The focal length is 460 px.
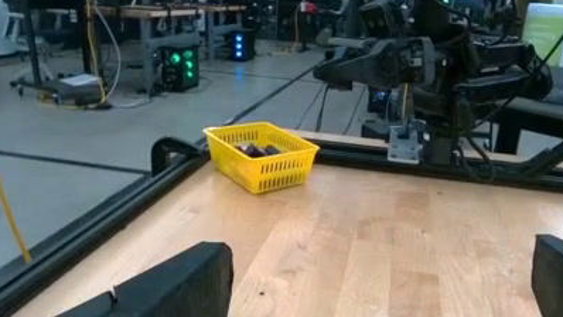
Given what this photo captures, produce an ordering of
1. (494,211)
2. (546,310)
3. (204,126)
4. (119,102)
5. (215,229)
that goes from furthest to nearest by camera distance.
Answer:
(119,102) > (204,126) > (494,211) > (215,229) > (546,310)

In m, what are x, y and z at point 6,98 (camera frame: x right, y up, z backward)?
(-2.474, 0.543, -4.486)

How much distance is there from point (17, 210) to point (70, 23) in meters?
2.915

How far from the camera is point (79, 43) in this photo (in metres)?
4.641

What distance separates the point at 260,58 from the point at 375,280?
6.040 metres

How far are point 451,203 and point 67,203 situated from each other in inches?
92.93

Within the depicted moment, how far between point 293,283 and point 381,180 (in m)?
0.301

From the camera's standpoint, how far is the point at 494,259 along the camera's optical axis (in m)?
0.477

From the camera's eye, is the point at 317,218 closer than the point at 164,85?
Yes

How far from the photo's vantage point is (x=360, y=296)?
1.367 ft

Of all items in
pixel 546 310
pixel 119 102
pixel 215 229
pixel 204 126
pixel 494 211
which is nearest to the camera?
pixel 546 310

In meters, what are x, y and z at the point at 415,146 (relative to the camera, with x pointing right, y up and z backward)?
(0.230, 0.021, -0.768)

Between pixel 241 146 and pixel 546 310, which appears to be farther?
pixel 241 146

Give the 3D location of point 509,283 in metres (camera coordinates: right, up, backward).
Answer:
(0.230, -0.126, -0.433)

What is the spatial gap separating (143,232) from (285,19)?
18.718ft

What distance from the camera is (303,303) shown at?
0.406 m

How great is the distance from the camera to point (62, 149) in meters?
3.262

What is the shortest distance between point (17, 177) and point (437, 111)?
2799 mm

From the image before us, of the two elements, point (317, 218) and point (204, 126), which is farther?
point (204, 126)

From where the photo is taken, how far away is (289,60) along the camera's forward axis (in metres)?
6.221

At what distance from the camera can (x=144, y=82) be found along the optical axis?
4.834 metres

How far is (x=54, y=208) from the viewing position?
2.487m

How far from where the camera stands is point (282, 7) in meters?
5.866
